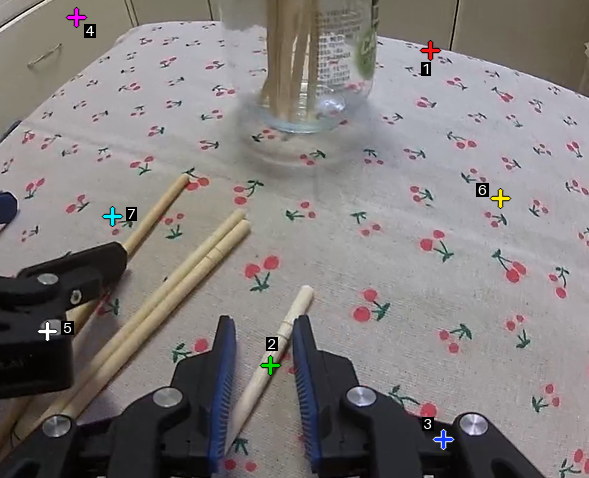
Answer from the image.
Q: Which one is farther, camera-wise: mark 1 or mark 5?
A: mark 1
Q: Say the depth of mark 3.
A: approximately 71mm
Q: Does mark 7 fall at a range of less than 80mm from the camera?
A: no
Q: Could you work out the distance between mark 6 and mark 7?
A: approximately 200mm
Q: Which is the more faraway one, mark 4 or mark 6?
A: mark 4
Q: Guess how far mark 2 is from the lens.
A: approximately 124mm
